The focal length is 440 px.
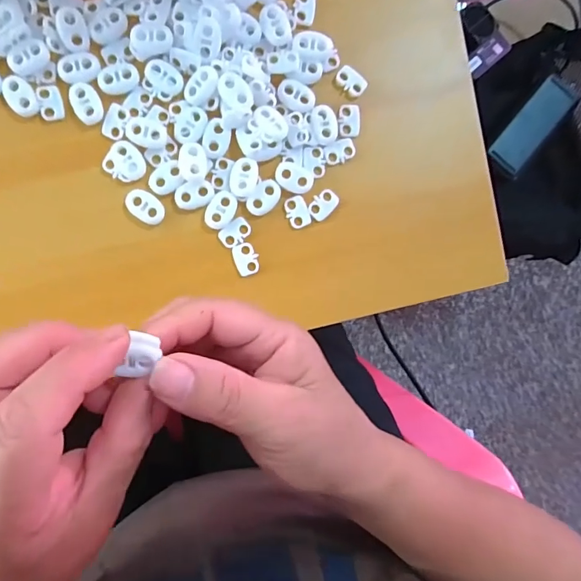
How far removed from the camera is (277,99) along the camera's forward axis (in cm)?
25.0

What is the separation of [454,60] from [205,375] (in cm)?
23.8

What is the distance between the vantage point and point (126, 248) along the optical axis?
0.798 ft

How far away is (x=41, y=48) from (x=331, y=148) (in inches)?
6.53

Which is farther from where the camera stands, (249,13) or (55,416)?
(249,13)

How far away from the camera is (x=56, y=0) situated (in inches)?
8.95

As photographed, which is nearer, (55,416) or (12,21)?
(55,416)

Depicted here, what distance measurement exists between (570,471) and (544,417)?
0.128 meters

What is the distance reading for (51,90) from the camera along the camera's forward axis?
23.2 centimetres

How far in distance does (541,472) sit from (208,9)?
1.017 meters

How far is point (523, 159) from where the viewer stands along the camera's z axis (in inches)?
21.13

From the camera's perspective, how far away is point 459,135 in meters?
0.271

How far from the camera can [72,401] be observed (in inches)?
5.25

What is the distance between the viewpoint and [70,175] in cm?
23.8

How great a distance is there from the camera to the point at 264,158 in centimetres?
25.0

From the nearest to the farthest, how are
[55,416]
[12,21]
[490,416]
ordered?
[55,416] < [12,21] < [490,416]

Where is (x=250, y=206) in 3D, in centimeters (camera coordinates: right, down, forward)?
(-2.3, -4.8, 25.0)

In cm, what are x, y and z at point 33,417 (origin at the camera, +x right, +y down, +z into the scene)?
(-7.6, 3.7, 12.4)

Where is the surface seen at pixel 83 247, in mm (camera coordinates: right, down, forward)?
(-117, -24, 240)

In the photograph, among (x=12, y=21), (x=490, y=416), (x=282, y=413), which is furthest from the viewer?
(x=490, y=416)

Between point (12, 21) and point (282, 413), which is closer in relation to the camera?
point (282, 413)

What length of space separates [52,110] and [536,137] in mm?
533

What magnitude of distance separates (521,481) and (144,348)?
3.293ft
